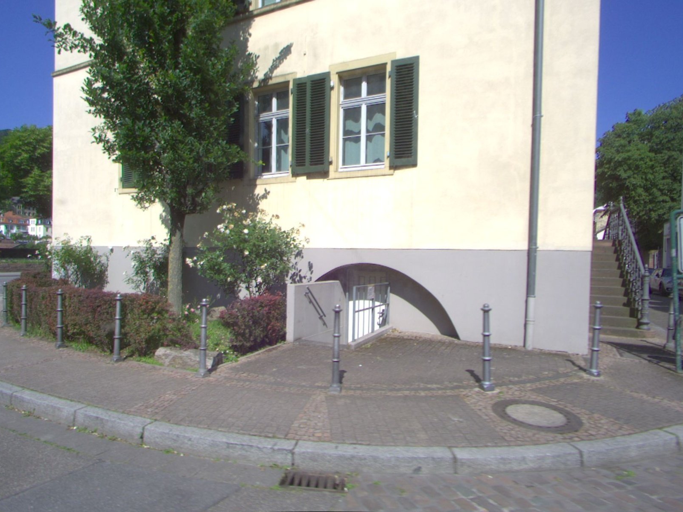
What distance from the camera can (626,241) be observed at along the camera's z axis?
34.4 feet

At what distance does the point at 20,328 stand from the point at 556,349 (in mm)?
9970

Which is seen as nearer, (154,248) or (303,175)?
(303,175)

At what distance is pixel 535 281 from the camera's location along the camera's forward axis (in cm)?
663

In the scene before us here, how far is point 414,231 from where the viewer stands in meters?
7.56

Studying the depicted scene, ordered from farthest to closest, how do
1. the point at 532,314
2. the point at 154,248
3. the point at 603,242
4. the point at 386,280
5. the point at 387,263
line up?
the point at 603,242
the point at 154,248
the point at 386,280
the point at 387,263
the point at 532,314

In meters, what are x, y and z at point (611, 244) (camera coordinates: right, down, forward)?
(6.79, -0.28, 10.97)

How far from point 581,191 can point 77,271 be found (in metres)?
11.5

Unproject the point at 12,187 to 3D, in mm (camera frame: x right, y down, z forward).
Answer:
(-32770, -6587, 40149)

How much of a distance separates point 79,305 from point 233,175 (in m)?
4.08

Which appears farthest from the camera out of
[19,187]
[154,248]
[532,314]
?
[19,187]

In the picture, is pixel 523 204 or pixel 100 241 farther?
pixel 100 241

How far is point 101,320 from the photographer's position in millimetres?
5984

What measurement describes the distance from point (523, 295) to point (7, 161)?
47401mm

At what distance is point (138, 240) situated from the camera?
950 cm

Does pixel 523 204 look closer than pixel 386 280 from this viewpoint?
Yes

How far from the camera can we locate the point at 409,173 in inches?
297

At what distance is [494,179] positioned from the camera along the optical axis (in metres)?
6.97

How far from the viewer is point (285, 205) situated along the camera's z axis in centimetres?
860

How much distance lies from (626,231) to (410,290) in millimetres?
6259

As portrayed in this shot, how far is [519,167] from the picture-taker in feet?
22.5

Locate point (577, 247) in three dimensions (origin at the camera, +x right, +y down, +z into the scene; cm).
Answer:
(354, -12, 650)

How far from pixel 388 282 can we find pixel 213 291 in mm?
4056
